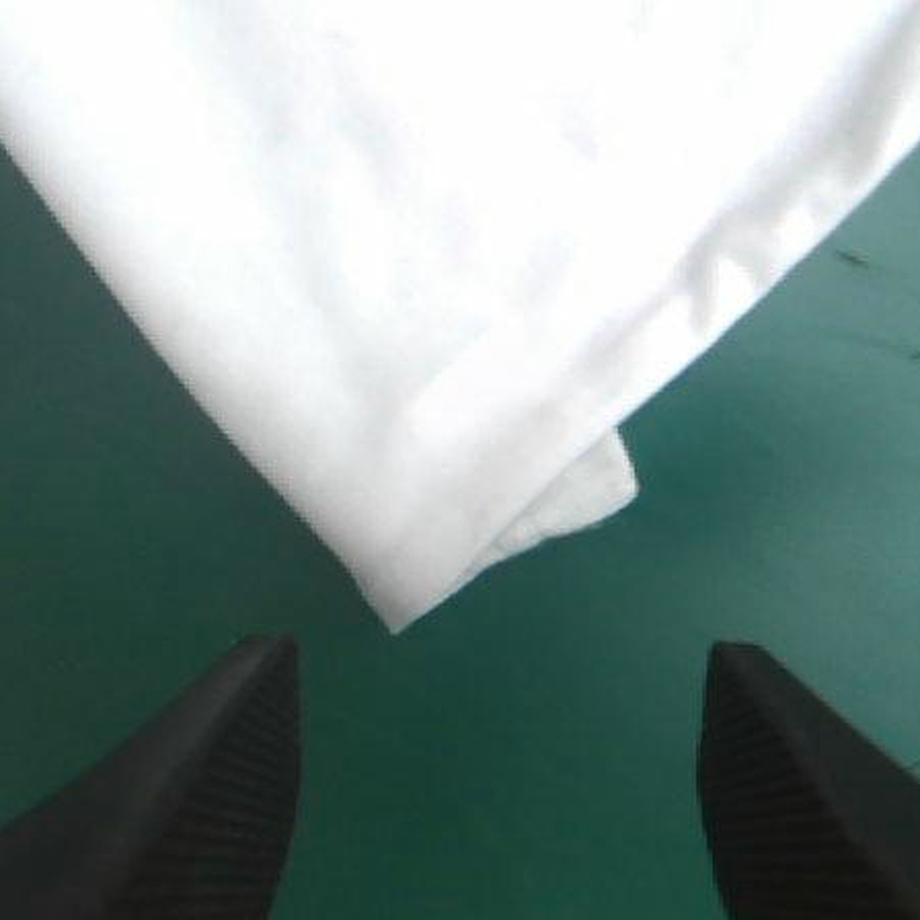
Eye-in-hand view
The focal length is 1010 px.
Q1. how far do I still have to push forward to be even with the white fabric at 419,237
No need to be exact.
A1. About 5 centimetres.

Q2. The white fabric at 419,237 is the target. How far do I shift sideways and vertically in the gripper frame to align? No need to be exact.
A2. Go 1 centimetre left and 5 centimetres up.

